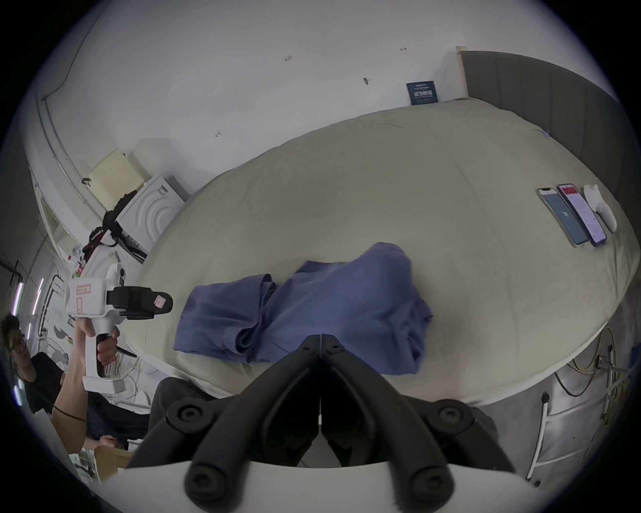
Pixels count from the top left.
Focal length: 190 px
nearer the camera, the spot at pixel x=472, y=185 or the spot at pixel x=432, y=298 = spot at pixel x=432, y=298
closest to lens, the spot at pixel x=294, y=233 or the spot at pixel x=185, y=187 = spot at pixel x=294, y=233
depth of the spot at pixel x=310, y=269 (cm) = 28.7
